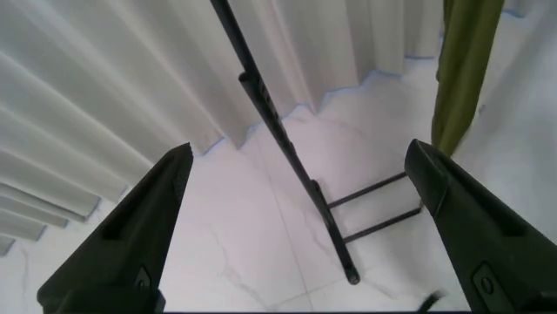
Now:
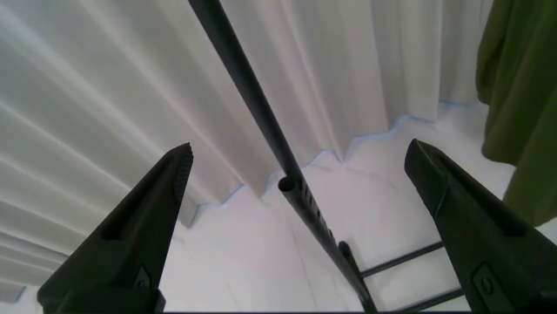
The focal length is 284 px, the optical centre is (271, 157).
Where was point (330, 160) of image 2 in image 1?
[304, 112]
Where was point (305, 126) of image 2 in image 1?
[281, 78]
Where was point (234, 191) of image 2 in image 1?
[214, 143]
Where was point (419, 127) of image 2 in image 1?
[387, 81]
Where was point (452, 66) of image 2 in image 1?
[417, 21]
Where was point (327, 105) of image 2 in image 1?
[300, 55]
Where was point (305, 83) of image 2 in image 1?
[278, 32]
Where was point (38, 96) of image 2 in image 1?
[17, 33]
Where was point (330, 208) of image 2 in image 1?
[303, 154]
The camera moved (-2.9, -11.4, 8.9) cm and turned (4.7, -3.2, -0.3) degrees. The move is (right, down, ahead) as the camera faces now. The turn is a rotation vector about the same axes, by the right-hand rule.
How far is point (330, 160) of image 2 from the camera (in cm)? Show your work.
Match in image 1: (304, 112)
Lens distortion: small
Without the rotation = (304, 112) rotated by (-4.7, 3.2, 0.3) degrees = (320, 136)
Disparity in y = 136 - 160 = -24 px
Pixels from centre = 136 - 157 = -21 px
Depth = (focal length × move down - pixels from centre × move ahead) / disparity = (284 × (-11.4) - (-21) × 8.9) / (-24) = (-3237.6 - (-186.9)) / (-24) = -3050.7 / (-24) = 127.1 cm
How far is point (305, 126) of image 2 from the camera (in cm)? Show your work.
Match in image 1: (281, 78)
Lens distortion: small
Without the rotation = (281, 78) rotated by (-4.7, 3.2, 0.3) degrees = (297, 102)
Disparity in y = 102 - 126 = -24 px
Pixels from centre = 102 - 157 = -55 px
Depth = (focal length × move down - pixels from centre × move ahead) / disparity = (284 × (-11.4) - (-55) × 8.9) / (-24) = (-3237.6 - (-489.5)) / (-24) = -2748.1 / (-24) = 114.5 cm
